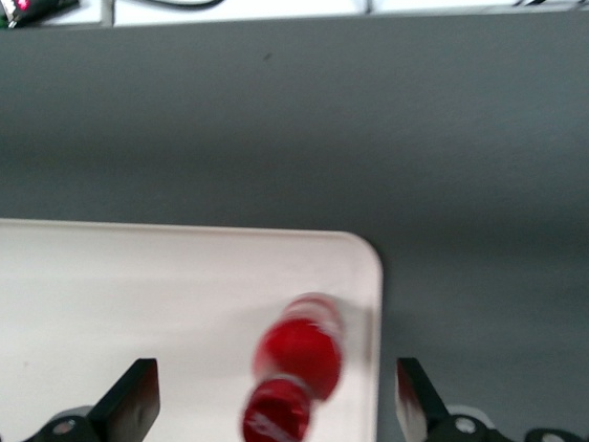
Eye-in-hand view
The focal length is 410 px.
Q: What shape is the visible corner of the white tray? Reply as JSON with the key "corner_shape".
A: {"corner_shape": "rounded"}
Q: Nearer to camera: the surface at (529, 372), or the surface at (179, 3)?
A: the surface at (529, 372)
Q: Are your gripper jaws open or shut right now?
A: Open
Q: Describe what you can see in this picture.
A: A blurry red bottle is on a white tray that sits on a dark grey surface, with two black gripper jaws at the bottom of the view.
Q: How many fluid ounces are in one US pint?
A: 16 fluid ounces
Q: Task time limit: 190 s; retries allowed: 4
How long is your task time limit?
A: 190 seconds
Q: Report the depth value at the coke bottle at (290, 387).
A: 16.6 cm
